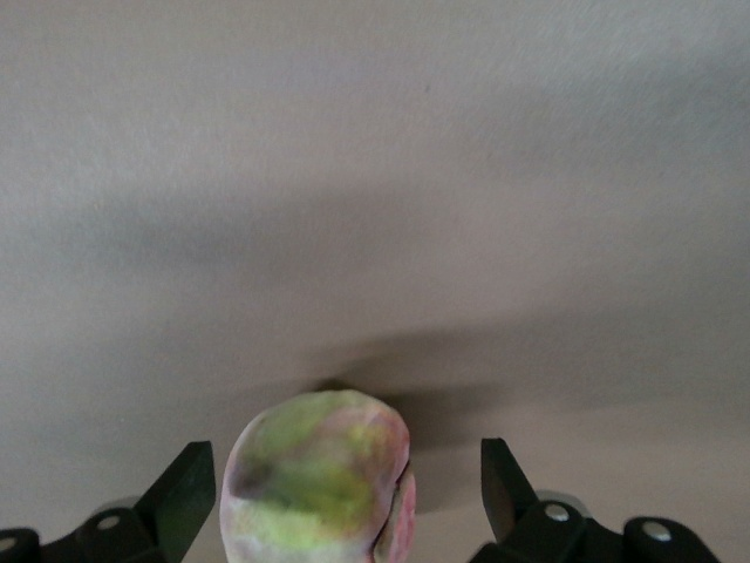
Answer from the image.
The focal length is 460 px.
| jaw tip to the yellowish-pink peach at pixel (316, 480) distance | 2cm |
